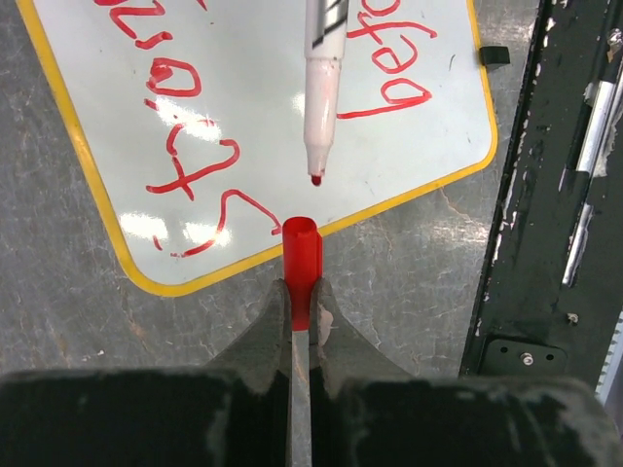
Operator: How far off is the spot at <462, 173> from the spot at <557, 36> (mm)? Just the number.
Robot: 135
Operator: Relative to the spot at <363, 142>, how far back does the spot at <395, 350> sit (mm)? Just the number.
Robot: 149
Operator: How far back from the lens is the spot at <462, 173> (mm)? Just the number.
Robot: 304
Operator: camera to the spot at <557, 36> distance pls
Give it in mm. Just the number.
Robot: 321
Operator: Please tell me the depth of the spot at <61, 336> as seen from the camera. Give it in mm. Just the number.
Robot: 461
